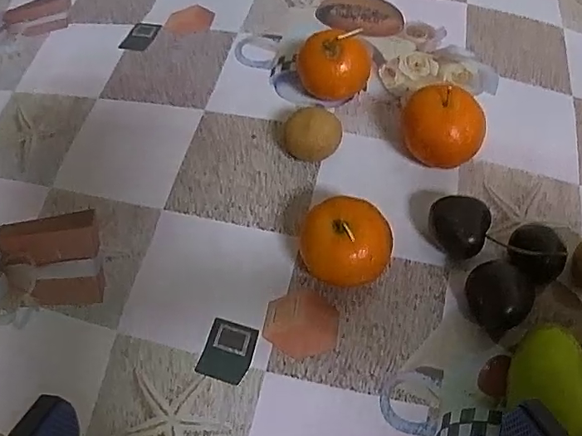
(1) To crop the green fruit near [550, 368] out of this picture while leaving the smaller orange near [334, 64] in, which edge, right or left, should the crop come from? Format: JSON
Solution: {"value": "right"}
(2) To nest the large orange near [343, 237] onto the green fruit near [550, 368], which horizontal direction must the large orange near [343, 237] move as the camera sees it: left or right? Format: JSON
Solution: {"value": "right"}
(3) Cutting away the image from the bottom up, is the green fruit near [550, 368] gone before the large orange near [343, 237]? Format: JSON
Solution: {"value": "yes"}
